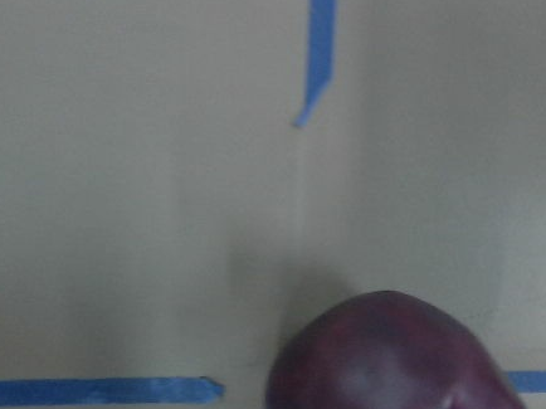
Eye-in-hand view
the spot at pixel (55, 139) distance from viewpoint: 7.8 inches
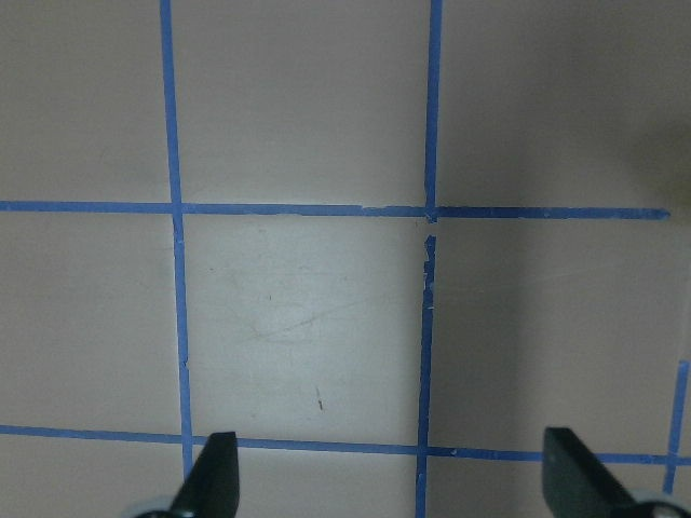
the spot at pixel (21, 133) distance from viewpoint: 18.4 inches
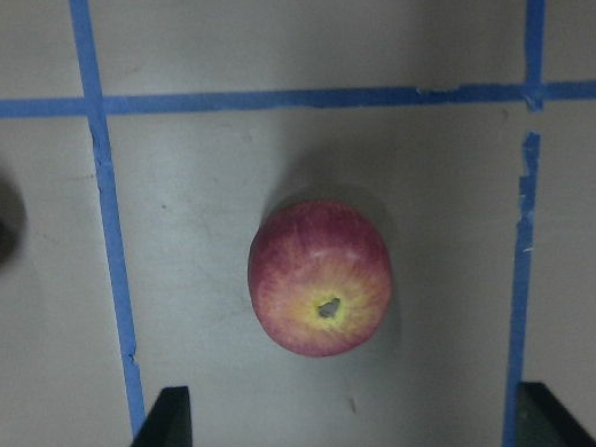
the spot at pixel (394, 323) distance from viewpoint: 12.8 inches
